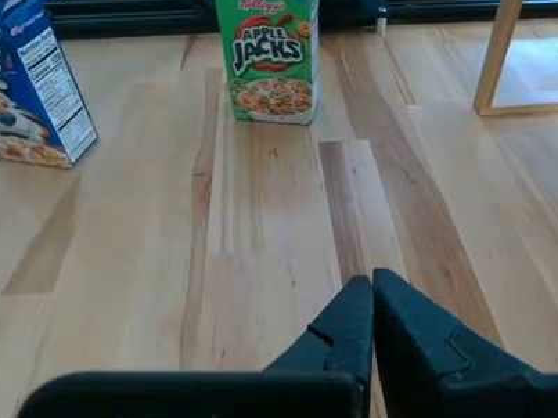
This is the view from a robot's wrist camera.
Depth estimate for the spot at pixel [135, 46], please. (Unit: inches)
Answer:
approx. 20.9 inches
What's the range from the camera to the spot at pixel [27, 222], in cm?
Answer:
approx. 34.6 centimeters
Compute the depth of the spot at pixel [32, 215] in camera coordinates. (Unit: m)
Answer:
approx. 0.350 meters
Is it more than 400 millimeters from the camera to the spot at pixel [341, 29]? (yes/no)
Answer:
yes
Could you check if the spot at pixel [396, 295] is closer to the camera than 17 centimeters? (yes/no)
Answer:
yes
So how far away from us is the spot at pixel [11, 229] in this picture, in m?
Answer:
approx. 0.343 meters
